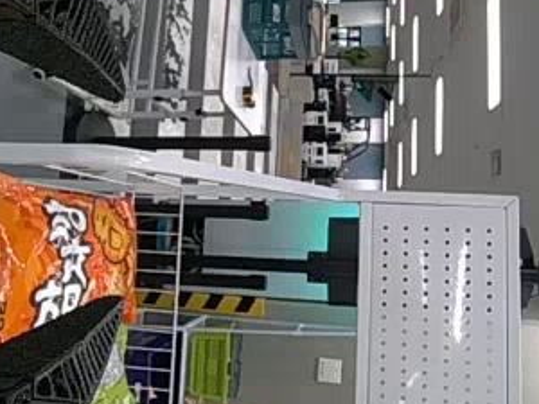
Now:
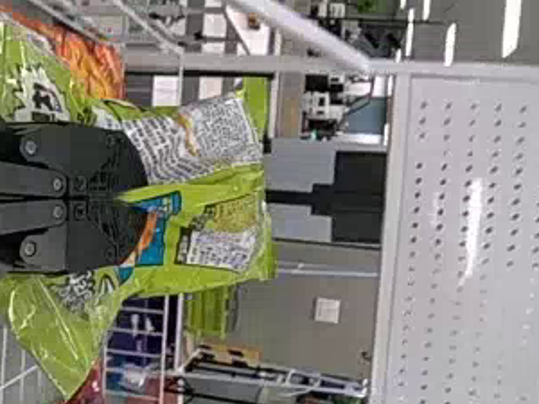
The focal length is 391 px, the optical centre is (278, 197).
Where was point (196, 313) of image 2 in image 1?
[198, 377]
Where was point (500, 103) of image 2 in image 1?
[448, 225]
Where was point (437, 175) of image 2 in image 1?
[399, 286]
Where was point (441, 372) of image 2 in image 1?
out of view
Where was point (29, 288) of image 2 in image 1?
out of view
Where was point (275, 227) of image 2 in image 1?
[275, 291]
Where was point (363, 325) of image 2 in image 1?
hidden
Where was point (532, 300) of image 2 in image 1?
[489, 396]
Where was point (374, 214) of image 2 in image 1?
hidden
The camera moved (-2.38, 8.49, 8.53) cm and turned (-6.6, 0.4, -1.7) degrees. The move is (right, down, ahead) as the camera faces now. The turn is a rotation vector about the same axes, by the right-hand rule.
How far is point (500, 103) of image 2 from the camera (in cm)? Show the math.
Match in image 1: (448, 225)
Lens distortion: small
Corrected for the turn = (448, 225) rotated by (6.6, -0.4, 1.7) degrees = (444, 185)
Disparity in y = 185 − 103 = 82 px
Pixels from centre = 185 − 197 = -12 px
Depth = (focal length × move down − pixels from centre × move ahead) / disparity = (391 × 8.49 − (-12) × 8.53) / 82 = (3319.59 − (-102.36)) / 82 = 3421.95 / 82 = 41.7 cm
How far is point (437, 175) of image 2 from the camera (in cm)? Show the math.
Match in image 1: (399, 286)
Lens distortion: small
Corrected for the turn = (399, 286) rotated by (6.6, -0.4, 1.7) degrees = (392, 243)
Disparity in y = 243 − 175 = 68 px
Pixels from centre = 243 − 197 = 46 px
Depth = (focal length × move down − pixels from centre × move ahead) / disparity = (391 × 8.49 − 46 × 8.53) / 68 = (3319.59 − 392.38) / 68 = 2927.21 / 68 = 43.0 cm
